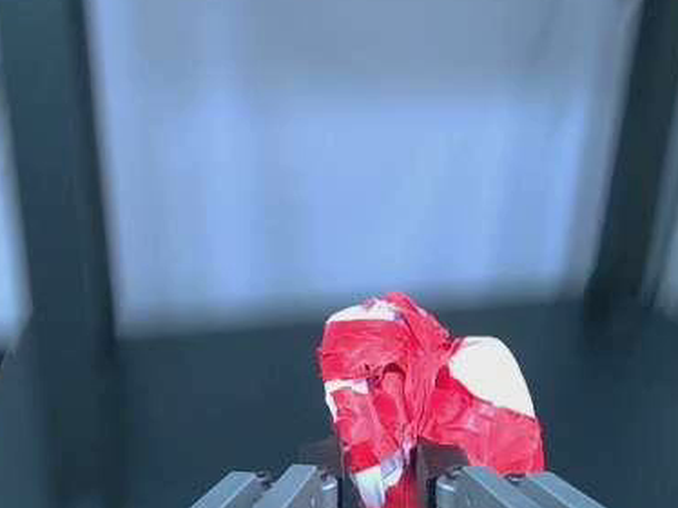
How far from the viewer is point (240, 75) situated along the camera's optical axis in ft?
2.212

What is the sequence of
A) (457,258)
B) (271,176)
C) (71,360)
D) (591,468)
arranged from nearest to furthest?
(71,360) < (591,468) < (271,176) < (457,258)

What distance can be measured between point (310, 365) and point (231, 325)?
10.8cm

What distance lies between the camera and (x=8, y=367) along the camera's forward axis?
601mm

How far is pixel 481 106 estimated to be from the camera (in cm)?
73.6

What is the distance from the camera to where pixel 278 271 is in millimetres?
746

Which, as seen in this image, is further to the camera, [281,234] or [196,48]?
[281,234]

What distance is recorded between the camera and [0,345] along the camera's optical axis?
725 millimetres

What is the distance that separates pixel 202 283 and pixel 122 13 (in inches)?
10.40

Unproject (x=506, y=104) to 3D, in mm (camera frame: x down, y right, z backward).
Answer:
(-152, 173, -741)

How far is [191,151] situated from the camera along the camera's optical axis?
27.04 inches

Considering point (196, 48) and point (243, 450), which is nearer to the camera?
point (243, 450)

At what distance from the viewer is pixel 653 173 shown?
675 mm

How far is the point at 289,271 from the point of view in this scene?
74.9 cm

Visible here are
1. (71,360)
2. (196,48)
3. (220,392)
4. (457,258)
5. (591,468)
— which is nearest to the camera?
(71,360)

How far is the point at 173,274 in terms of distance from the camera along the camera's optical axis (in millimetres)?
722

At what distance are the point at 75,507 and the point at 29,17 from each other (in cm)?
27.7

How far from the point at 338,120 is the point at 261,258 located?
0.523ft

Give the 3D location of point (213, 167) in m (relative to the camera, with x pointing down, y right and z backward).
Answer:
(-0.082, -0.121, -0.696)

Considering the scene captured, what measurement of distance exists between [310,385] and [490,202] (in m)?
0.310

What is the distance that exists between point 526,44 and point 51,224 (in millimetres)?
518

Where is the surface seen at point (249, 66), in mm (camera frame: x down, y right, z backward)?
(-173, -83, -673)

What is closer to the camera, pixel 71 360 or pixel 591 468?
pixel 71 360
